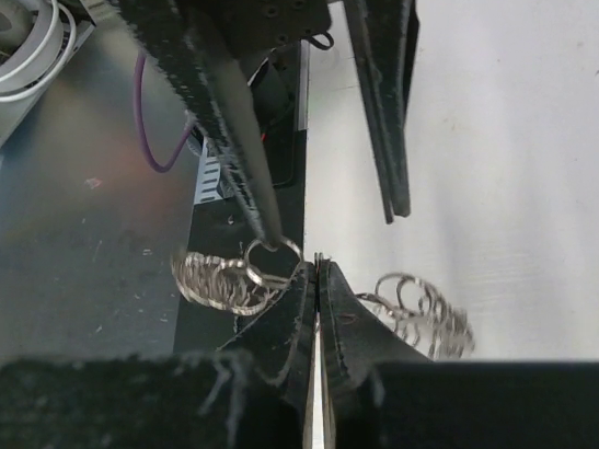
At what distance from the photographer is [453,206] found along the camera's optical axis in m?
0.398

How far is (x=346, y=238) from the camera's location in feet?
1.397

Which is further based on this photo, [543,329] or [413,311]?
[413,311]

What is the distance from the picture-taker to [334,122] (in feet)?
1.591

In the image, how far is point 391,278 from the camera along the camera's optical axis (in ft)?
1.294

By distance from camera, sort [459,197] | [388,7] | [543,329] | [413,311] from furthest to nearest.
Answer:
[459,197] → [413,311] → [543,329] → [388,7]

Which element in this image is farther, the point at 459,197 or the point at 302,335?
the point at 459,197

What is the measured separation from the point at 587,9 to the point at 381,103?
40.7 cm

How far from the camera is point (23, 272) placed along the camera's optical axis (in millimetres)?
577

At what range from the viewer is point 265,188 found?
164 mm

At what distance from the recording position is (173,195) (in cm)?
53.2

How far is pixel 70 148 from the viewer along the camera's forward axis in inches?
25.17

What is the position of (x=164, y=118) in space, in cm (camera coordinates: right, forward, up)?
(-16.6, 59.1, 13.1)

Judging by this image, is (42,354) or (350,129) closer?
(350,129)

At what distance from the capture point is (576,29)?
0.419 meters

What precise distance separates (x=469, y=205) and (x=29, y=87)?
62.3 centimetres

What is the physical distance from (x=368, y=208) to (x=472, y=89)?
152mm

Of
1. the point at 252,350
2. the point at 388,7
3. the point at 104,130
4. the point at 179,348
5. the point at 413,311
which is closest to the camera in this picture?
the point at 252,350

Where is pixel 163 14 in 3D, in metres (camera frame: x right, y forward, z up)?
(-0.038, 0.133, 0.059)

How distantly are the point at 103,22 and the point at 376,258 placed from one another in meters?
0.603

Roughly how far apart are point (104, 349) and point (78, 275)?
0.103m

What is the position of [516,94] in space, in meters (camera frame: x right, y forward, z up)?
(0.197, 0.417, 0.118)

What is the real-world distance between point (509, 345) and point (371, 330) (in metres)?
0.295
